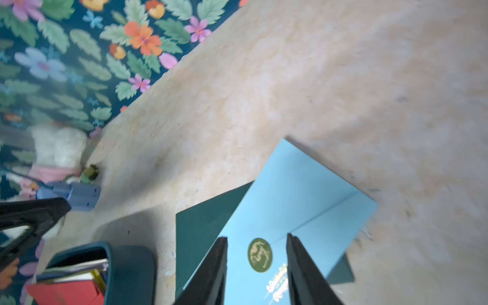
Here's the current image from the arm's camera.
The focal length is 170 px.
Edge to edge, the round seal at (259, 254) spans 2.8cm.
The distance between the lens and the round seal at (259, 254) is 18.0cm.
